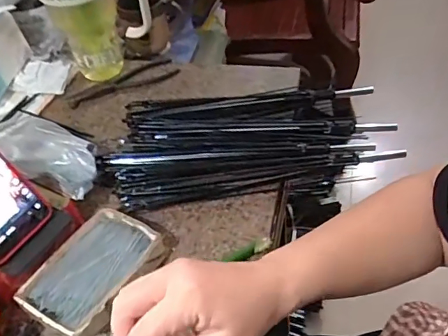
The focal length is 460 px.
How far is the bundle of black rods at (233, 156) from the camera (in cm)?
60.3
